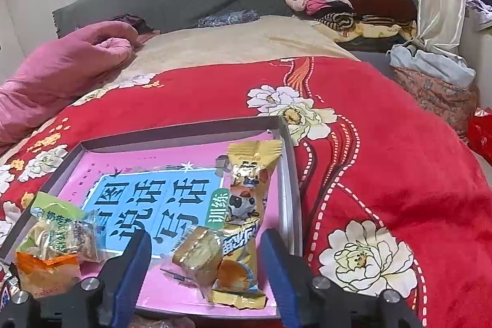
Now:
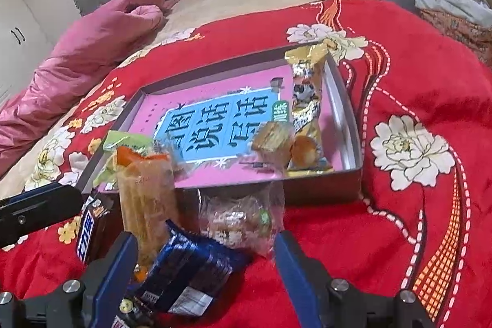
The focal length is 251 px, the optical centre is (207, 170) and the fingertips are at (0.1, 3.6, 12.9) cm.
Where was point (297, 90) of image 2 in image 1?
[233, 203]
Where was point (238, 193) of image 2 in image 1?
[151, 316]
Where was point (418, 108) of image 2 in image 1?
[383, 209]
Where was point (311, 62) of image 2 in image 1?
[257, 166]
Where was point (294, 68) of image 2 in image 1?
[235, 172]
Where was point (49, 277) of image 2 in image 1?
out of view
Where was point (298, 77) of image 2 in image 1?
[238, 186]
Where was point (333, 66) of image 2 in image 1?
[290, 152]
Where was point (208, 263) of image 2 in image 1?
out of view
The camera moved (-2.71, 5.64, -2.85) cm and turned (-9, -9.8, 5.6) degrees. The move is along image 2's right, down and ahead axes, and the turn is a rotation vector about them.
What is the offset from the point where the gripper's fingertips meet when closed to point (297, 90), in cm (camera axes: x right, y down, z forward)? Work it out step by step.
Same point in image 1: (233, 203)
Lens distortion: too large to triangulate
Depth by eye ≈ 18.0 cm
Right of the camera ≈ 7.0 cm
Down from the camera ≈ -6.3 cm
Offset = (right, down, depth) - fingertips = (7.0, -6.3, 18.0) - (0.1, 3.6, 12.9) = (6.9, -9.9, 5.1) cm
Between the fingers? no
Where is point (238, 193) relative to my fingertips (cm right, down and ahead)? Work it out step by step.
Same point in image 1: (151, 316)
Lens distortion: too large to triangulate
Depth by eye ≈ 18.2 cm
Right of the camera = (x - centre x) · depth / focal length = (238 - 207) · 18.2 / 251 = 2.2 cm
Down from the camera = (y - centre y) · depth / focal length = (193 - 170) · 18.2 / 251 = 1.7 cm
Offset = (right, down, depth) - fingertips = (2.2, 1.7, 18.2) - (0.1, 3.6, 12.9) = (2.1, -1.9, 5.3) cm
Between the fingers? no
